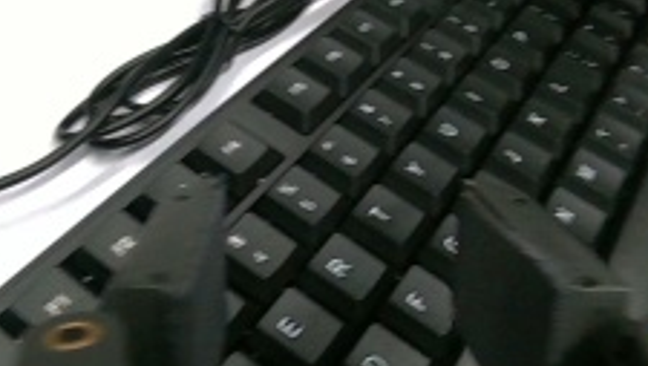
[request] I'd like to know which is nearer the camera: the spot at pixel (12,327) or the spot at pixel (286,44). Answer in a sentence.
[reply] Of the spot at pixel (12,327) and the spot at pixel (286,44), the lower depth value goes to the spot at pixel (12,327).
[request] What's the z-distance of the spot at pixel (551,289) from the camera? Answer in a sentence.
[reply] The camera sees the spot at pixel (551,289) at a depth of 0.073 metres.
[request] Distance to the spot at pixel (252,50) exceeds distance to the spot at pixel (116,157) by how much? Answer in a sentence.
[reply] Along the depth axis, the spot at pixel (252,50) lies beyond the spot at pixel (116,157) by 0.038 metres.
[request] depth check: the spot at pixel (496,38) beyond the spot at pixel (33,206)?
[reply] yes
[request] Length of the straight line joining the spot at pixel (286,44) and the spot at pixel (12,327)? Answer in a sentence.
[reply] The Euclidean distance from the spot at pixel (286,44) to the spot at pixel (12,327) measures 0.135 metres.
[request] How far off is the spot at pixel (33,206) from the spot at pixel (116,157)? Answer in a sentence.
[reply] In the real scene, the spot at pixel (116,157) and the spot at pixel (33,206) are separated by 0.027 metres, point to point.
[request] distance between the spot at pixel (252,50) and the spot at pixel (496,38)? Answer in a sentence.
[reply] A straight line from the spot at pixel (252,50) to the spot at pixel (496,38) would be 0.083 metres long.
